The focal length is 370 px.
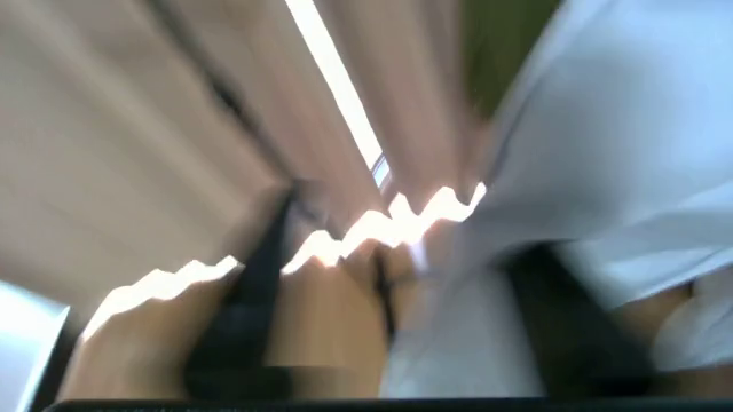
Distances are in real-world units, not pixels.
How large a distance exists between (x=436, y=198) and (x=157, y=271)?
3.204 feet

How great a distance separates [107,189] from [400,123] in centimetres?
77.2

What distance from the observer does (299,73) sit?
79.6cm

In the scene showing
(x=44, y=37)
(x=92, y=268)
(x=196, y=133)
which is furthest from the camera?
(x=92, y=268)

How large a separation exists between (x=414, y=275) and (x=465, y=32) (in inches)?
27.77

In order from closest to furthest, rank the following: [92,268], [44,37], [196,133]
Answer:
1. [44,37]
2. [196,133]
3. [92,268]

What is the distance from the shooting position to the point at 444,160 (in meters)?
1.032

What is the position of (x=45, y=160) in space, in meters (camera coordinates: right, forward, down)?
(-0.739, 0.879, -0.099)

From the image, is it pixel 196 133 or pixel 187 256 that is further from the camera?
pixel 187 256

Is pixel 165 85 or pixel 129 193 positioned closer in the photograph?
pixel 165 85

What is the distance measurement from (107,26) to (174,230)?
621 millimetres

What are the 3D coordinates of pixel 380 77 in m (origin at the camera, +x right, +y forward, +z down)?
(0.042, 0.834, -0.279)

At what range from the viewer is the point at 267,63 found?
2.621ft

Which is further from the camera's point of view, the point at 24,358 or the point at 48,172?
the point at 24,358

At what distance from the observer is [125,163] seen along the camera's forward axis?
92.5 cm

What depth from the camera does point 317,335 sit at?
117.8 cm

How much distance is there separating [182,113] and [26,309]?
1113 mm

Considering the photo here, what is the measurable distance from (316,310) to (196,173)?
0.570m

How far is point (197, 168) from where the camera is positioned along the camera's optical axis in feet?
3.162

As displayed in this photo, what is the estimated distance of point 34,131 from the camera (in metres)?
0.815

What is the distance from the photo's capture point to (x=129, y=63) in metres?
0.733

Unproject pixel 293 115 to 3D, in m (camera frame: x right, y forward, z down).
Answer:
(-0.163, 0.912, -0.214)

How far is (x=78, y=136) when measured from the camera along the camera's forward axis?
0.846 meters
